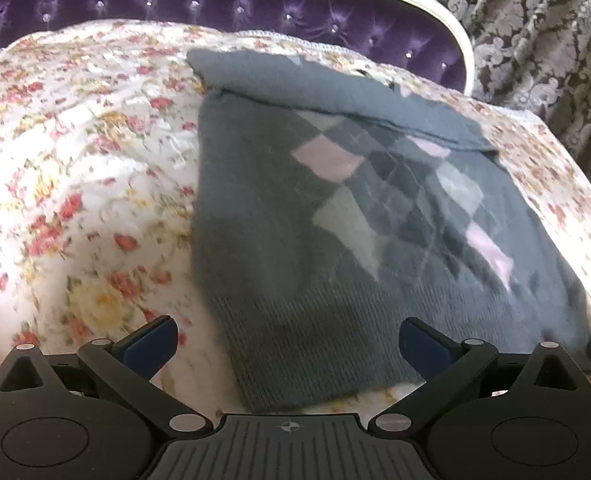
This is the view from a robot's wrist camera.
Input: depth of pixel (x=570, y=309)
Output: Approx. 0.228 m.
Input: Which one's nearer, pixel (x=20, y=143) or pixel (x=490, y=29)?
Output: Pixel (x=20, y=143).
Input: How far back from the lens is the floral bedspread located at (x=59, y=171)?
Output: Approx. 0.214 m.
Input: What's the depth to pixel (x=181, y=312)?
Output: Approx. 0.159 m.
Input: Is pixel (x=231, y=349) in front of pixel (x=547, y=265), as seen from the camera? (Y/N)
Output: Y.
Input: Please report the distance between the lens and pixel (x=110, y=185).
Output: Approx. 0.203 m.
